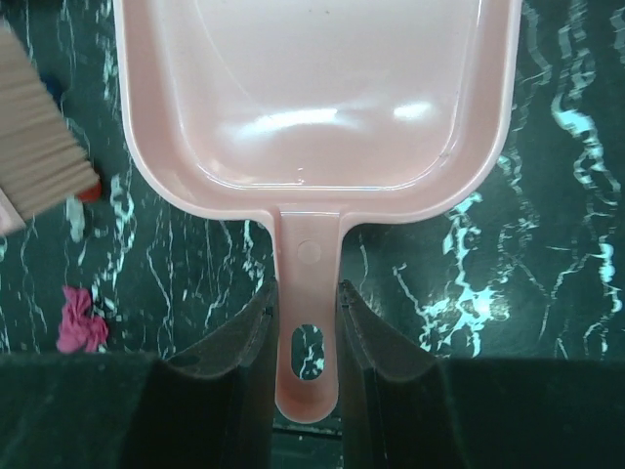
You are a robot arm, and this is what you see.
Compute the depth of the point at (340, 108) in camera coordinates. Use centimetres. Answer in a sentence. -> Relative to the camera, the point at (340, 108) sits at a depth of 15.6cm.
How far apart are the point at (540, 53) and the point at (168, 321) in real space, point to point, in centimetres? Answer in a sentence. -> Measured point to point, the point at (540, 53) and the point at (168, 321) are 38.6cm apart.
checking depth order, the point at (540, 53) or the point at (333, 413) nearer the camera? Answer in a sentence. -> Of the two, the point at (540, 53) and the point at (333, 413), the one nearest the camera is the point at (540, 53).
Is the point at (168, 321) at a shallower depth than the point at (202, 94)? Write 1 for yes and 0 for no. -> 0
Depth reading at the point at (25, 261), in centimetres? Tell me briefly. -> The camera is separated from the point at (25, 261) by 39.3cm.
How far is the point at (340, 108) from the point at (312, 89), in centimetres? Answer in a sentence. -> The direct distance between the point at (340, 108) and the point at (312, 89) works out to 1.3cm.
